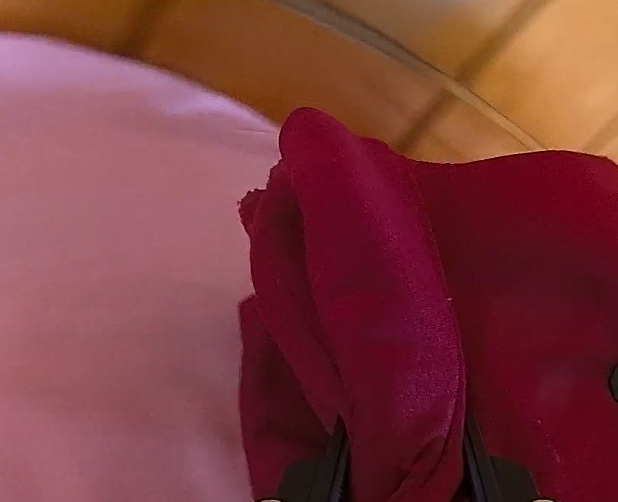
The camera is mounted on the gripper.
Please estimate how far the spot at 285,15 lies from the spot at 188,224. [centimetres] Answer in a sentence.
My estimate is 23.8 centimetres.
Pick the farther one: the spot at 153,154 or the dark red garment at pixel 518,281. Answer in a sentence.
It's the spot at 153,154.
